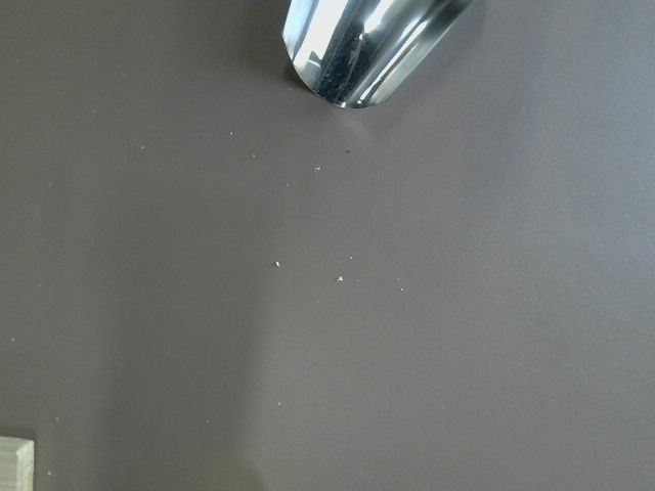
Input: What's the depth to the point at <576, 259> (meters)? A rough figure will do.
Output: Depth: 0.29 m.
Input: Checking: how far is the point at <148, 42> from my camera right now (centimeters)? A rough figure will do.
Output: The point at <148, 42> sits about 28 cm away.
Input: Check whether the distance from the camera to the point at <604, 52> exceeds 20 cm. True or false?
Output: True.
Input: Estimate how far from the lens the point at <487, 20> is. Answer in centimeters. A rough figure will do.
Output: I'd say 28 cm.
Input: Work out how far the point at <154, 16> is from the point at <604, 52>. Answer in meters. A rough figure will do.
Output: Roughly 0.27 m.
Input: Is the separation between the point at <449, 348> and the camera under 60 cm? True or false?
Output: True.
